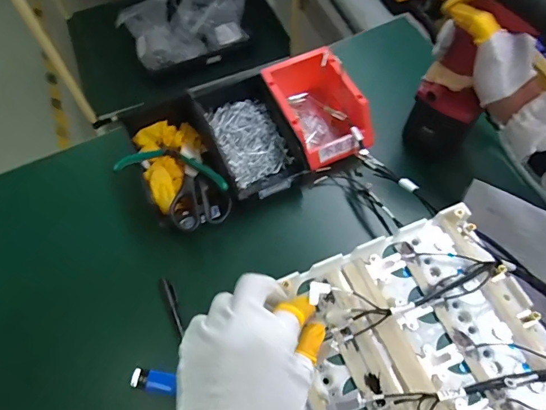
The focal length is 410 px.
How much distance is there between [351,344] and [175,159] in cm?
35.5

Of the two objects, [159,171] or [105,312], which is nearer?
[159,171]

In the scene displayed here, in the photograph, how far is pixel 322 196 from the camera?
0.581 metres

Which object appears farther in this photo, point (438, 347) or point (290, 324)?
point (438, 347)

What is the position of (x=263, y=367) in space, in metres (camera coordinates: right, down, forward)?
(-0.006, 0.099, 0.246)

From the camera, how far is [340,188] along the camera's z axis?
584 millimetres

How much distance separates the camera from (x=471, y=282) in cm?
36.4

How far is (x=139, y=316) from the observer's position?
638mm

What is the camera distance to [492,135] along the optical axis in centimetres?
61.7

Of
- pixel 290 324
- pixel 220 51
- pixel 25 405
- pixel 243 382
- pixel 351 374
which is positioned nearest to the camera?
pixel 243 382

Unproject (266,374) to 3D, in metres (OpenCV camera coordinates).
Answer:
(-0.004, 0.103, 0.246)

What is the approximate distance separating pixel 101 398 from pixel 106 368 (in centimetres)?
4.0

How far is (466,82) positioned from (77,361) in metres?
0.626

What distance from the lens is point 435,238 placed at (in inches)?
15.33

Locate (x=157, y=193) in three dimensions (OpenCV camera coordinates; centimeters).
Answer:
(-15.5, -1.5, 53.5)

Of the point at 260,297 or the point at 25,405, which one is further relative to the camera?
the point at 25,405

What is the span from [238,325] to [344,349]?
115 millimetres

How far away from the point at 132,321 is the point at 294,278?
0.386 metres

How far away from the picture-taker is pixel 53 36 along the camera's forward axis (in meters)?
2.345

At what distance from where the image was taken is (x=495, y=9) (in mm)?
416

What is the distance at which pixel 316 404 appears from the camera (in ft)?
1.038

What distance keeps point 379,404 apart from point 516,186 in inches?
16.24

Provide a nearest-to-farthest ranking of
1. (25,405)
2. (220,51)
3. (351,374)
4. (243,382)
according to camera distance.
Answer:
(243,382) → (351,374) → (25,405) → (220,51)
